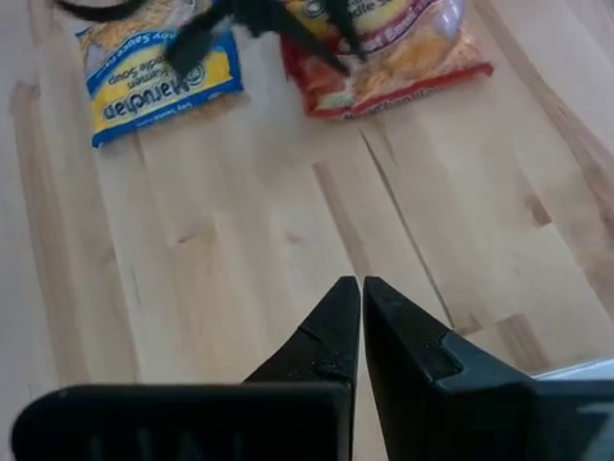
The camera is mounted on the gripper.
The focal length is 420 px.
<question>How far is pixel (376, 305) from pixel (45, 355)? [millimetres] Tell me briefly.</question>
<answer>Measured in 3D, the distance from pixel (376, 305) to pixel (45, 355) is 348 mm.</answer>
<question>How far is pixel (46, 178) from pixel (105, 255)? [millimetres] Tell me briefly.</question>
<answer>Measured in 3D, the distance from pixel (46, 178) to pixel (105, 255) is 106 mm.</answer>
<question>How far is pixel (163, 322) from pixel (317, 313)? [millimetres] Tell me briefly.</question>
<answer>Measured in 3D, the distance from pixel (163, 322) to pixel (317, 313) is 265 mm.</answer>
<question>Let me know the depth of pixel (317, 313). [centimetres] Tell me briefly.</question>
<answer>Pixel (317, 313) has a depth from the camera of 8.3 cm.</answer>
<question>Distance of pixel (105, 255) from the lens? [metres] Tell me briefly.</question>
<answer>The distance between the lens and pixel (105, 255) is 0.348 m.</answer>
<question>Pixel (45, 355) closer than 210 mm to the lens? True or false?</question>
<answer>false</answer>
